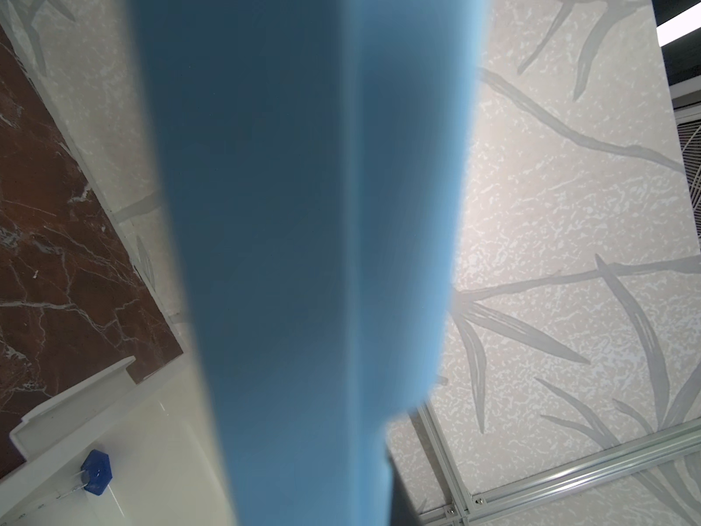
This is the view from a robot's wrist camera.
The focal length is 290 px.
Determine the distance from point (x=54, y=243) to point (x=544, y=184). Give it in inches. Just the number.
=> 30
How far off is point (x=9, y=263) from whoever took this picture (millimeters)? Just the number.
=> 333
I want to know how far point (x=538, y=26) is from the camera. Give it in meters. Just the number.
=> 0.49
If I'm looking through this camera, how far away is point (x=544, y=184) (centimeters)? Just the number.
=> 54
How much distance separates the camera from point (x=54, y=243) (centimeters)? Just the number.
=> 39
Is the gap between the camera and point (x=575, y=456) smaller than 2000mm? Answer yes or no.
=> yes
